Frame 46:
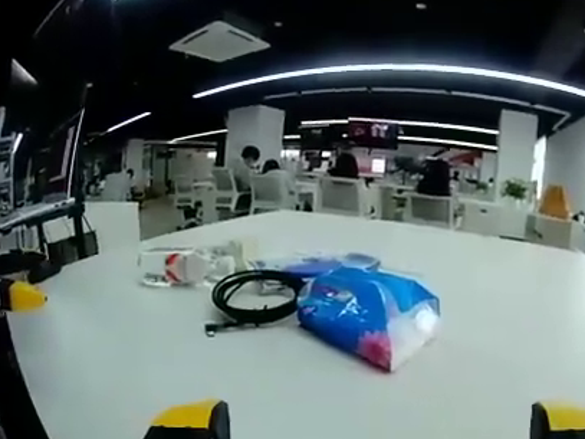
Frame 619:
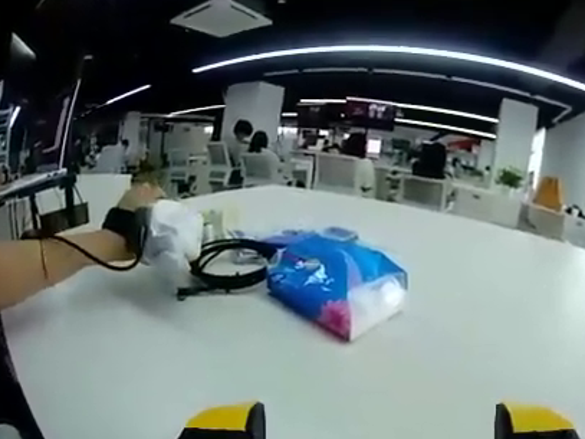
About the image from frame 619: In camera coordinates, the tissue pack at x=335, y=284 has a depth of thirty centimetres.
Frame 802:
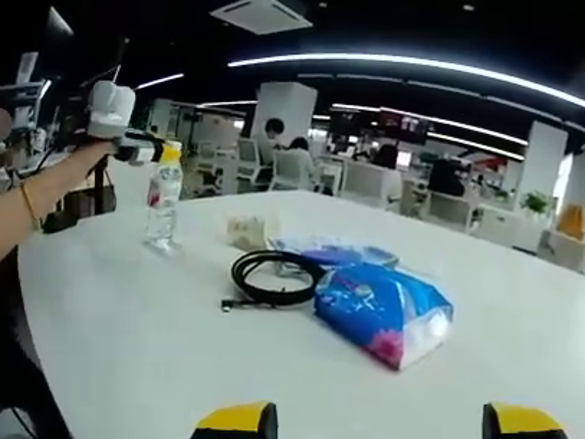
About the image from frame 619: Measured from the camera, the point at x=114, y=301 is thirty-four centimetres away.
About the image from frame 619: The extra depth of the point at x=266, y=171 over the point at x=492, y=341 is three hundred fifty-two centimetres.
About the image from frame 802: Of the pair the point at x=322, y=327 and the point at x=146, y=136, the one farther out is the point at x=146, y=136.
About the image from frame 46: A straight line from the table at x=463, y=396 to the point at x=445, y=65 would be four hundred eighty centimetres long.
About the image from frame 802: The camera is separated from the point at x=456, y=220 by two hundred ninety-six centimetres.
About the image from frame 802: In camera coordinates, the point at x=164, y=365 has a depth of twenty-four centimetres.
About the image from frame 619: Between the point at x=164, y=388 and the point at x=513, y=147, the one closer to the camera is the point at x=164, y=388.
